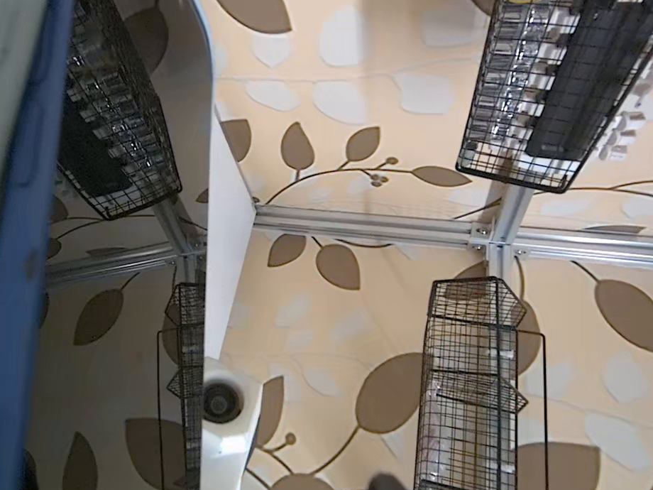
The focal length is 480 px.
range to the surface at column 29, row 26: 2.4 inches
range to the surface at column 323, row 466: 28.9 inches
range to the surface at column 575, row 485: 27.7 inches
range to the surface at column 598, row 187: 29.2 inches
